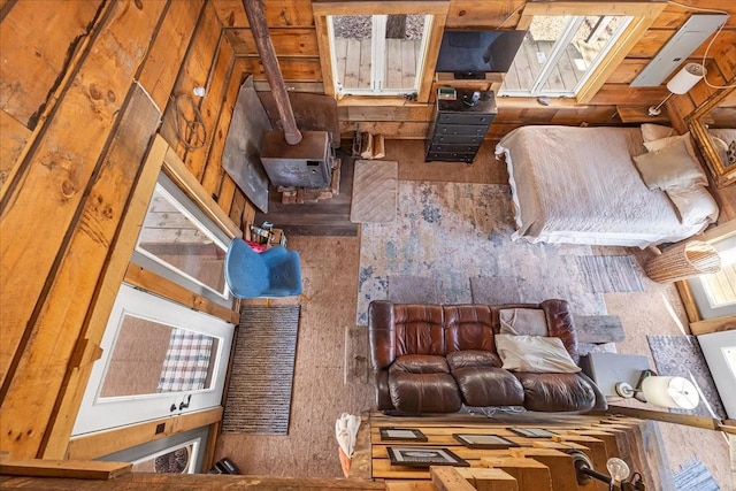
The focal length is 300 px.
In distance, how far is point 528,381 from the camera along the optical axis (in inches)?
91.6

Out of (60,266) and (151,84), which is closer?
(60,266)

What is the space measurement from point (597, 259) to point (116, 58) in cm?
440

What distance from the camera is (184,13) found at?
2191mm

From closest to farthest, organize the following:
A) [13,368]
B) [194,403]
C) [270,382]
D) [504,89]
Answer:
[13,368], [194,403], [270,382], [504,89]

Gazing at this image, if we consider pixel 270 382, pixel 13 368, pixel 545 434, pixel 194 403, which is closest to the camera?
pixel 13 368

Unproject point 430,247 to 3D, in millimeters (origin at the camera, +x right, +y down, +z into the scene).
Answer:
(697, 26, 3375)

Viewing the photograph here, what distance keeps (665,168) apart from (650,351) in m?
1.79

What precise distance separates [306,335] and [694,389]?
3.14 meters

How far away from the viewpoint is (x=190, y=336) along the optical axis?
7.51 feet

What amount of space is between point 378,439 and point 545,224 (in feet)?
7.89

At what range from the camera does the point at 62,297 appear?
51.7 inches

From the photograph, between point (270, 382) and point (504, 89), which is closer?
point (270, 382)

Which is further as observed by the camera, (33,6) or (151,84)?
(151,84)

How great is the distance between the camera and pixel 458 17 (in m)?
2.65

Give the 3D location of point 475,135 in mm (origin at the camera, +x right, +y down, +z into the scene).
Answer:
(1187, -1219, 3350)

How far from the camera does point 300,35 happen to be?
279 cm

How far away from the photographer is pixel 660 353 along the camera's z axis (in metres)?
2.99

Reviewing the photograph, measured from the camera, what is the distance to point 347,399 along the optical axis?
110 inches

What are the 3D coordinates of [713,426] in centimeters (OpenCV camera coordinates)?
(203, 106, 178)

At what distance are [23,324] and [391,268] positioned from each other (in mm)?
2631

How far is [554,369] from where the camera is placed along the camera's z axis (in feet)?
7.99

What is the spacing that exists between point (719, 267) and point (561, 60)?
2.58 metres
